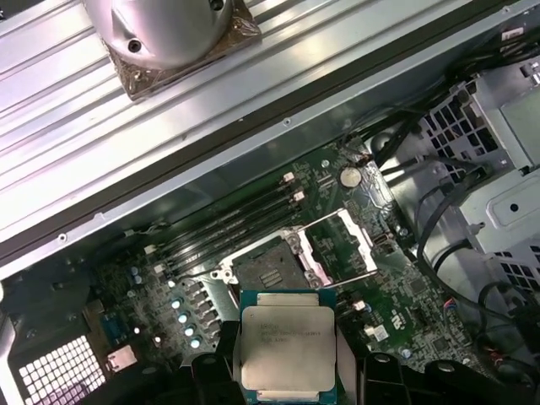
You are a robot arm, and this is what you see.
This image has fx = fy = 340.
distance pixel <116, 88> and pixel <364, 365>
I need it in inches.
Approx. 14.7 in
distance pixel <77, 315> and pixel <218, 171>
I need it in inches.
Approx. 6.5 in
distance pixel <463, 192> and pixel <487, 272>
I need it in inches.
Approx. 5.2 in
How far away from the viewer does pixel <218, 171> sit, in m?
Approx. 0.239 m
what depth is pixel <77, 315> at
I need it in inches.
Approx. 10.5 in
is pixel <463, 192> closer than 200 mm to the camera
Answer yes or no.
No
